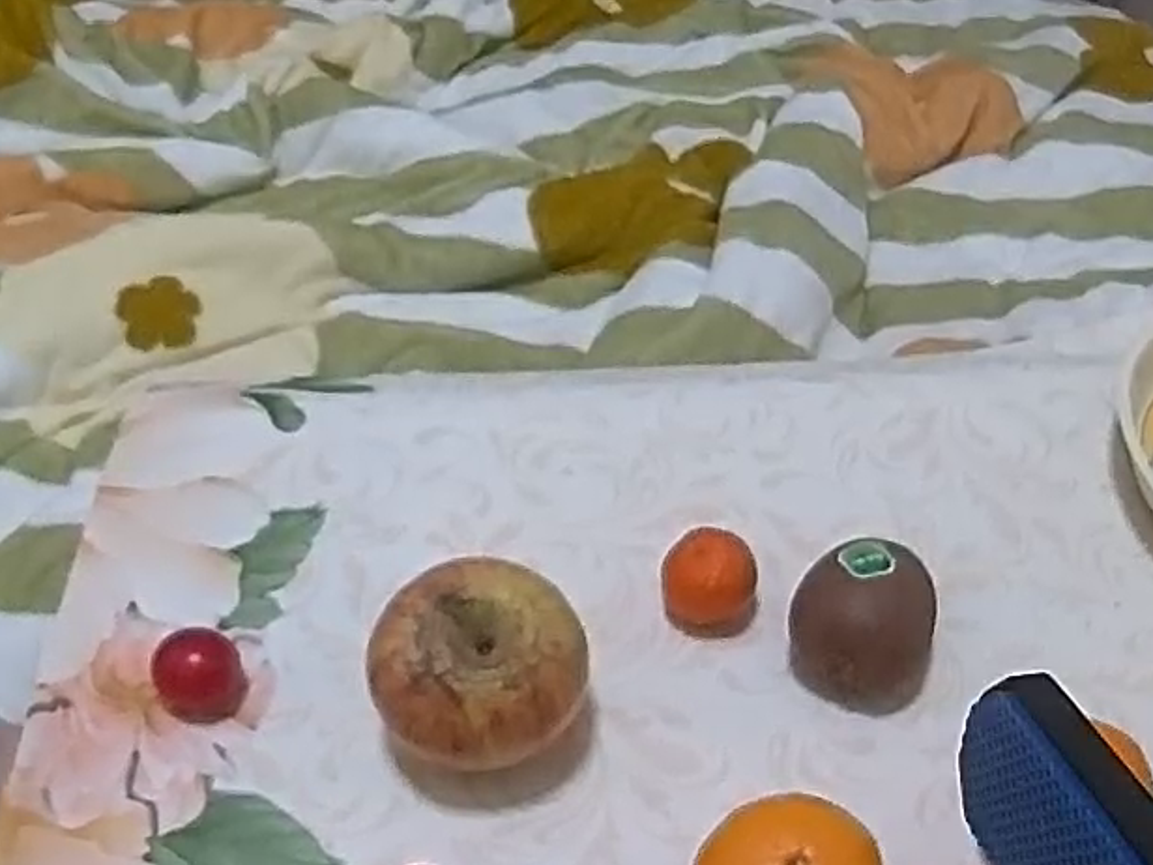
### Which image half, left or right, should the arm drop a lid in so it is on the other side from the kiwi?
Left.

### If the image were rotated by 180 degrees, would the kiwi lie to the right or left of the russet apple?
Left.

